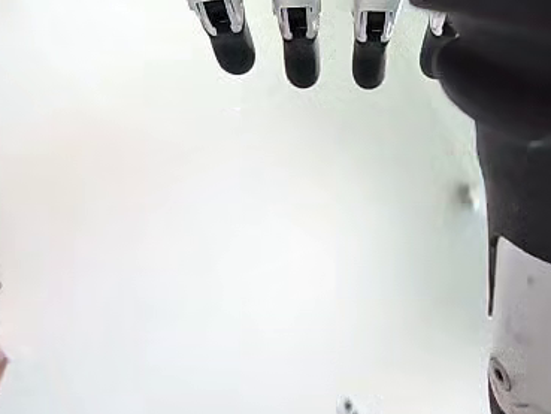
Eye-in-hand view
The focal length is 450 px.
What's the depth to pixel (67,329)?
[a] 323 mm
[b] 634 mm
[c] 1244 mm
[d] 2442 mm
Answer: c
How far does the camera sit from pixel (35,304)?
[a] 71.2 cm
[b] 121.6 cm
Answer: b
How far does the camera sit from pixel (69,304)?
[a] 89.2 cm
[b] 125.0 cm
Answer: b
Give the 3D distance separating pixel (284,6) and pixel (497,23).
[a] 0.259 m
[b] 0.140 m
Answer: b
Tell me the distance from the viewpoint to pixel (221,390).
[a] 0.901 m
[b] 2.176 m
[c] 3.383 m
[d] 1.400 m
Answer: d
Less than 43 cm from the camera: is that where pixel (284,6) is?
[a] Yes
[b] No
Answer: a
